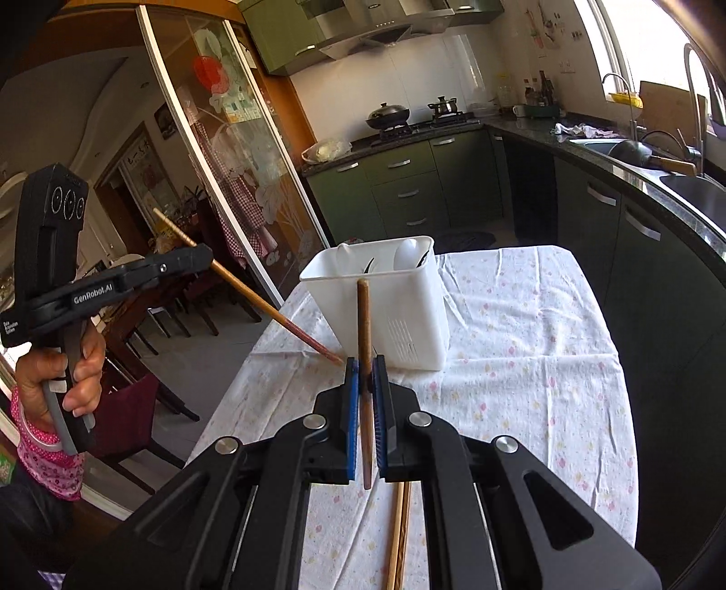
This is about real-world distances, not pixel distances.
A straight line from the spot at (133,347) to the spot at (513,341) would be three hundred forty-nine centimetres long.
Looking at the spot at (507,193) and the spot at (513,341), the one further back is the spot at (507,193).
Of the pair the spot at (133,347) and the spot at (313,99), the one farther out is the spot at (133,347).
